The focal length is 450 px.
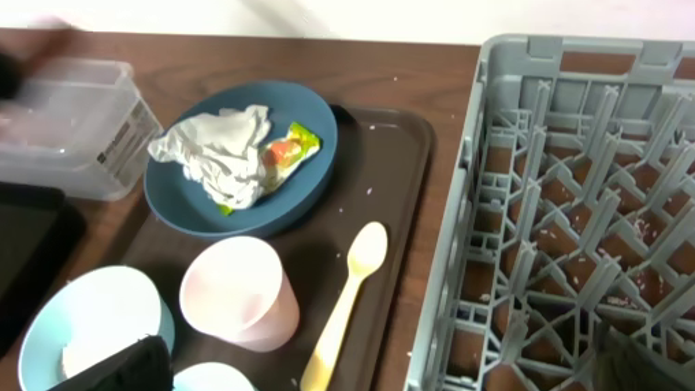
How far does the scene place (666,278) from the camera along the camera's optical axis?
33.5 cm

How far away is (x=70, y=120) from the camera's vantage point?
1.986 ft

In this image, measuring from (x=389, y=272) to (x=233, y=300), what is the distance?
0.134m

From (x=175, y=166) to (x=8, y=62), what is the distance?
0.697 ft

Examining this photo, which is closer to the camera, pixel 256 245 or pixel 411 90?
pixel 256 245

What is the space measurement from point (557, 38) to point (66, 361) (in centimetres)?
51.5

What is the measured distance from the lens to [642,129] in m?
0.416

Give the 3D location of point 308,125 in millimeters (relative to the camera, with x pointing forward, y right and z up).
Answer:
(490, -41, 76)

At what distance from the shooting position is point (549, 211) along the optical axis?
1.270 feet

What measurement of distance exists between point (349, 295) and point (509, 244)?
0.145 metres

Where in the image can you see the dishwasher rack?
(651, 171)

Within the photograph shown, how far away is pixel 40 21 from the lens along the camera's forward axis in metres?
0.774

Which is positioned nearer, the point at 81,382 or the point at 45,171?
the point at 81,382

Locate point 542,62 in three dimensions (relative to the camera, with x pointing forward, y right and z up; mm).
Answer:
(407, 182, 124)

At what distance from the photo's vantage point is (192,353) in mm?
389

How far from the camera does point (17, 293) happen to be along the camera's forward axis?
1.410 feet

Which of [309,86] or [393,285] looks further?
[309,86]

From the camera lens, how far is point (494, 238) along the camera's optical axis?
0.382m
